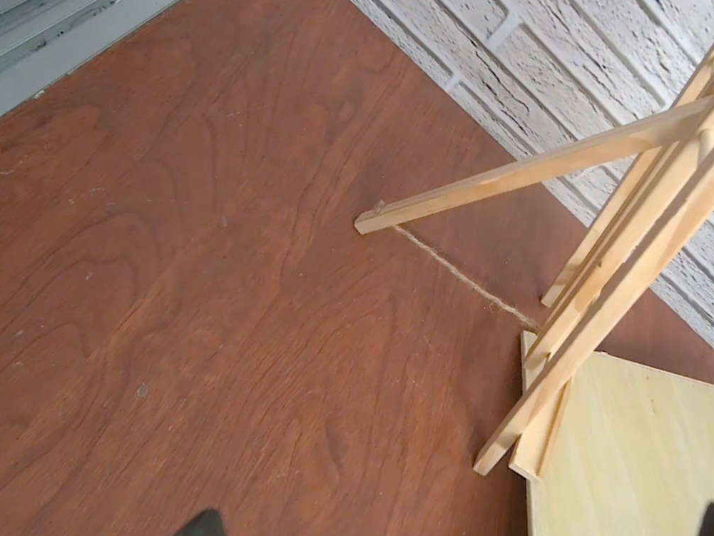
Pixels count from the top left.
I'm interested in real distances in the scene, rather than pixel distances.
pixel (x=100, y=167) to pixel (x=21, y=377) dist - 12.5 centimetres.
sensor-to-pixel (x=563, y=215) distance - 53.7 centimetres.
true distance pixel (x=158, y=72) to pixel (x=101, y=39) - 4.8 centimetres.
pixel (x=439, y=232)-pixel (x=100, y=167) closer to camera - Pixel (x=100, y=167).
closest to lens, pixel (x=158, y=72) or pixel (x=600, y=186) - Pixel (x=158, y=72).
